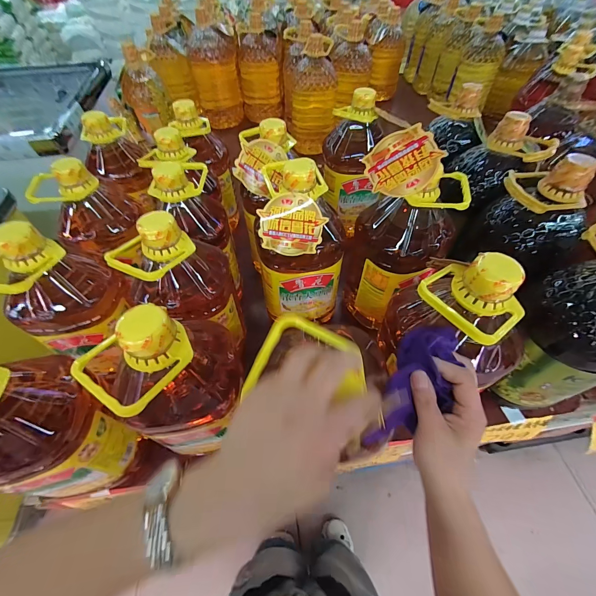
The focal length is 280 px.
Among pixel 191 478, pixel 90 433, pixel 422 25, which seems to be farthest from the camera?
pixel 422 25

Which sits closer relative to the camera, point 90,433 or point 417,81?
point 90,433

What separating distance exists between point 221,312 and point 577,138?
0.75 metres

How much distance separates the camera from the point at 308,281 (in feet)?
1.63

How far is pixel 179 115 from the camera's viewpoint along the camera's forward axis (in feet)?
2.04

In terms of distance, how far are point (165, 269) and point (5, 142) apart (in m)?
1.35

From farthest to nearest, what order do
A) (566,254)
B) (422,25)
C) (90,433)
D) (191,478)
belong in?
1. (422,25)
2. (566,254)
3. (90,433)
4. (191,478)

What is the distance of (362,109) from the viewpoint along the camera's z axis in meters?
0.61

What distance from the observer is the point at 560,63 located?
0.78 metres

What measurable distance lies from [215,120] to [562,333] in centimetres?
137.5

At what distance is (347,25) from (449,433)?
4.375ft

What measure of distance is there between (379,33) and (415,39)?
32.1 centimetres

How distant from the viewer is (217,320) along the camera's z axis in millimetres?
453

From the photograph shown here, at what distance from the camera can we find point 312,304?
1.796 ft

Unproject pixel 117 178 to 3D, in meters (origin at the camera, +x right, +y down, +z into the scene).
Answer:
(-0.402, -0.268, 0.634)

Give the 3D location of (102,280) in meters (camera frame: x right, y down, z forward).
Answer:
(-0.303, -0.027, 0.440)

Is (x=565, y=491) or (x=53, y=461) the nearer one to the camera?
(x=53, y=461)

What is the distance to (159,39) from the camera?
107.0 centimetres

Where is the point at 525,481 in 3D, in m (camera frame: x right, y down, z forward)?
(1.075, 0.865, 1.339)

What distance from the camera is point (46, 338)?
0.44 meters

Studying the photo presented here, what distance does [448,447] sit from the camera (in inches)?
9.49

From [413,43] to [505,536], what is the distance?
257.2 cm

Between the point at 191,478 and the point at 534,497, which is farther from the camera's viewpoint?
the point at 534,497
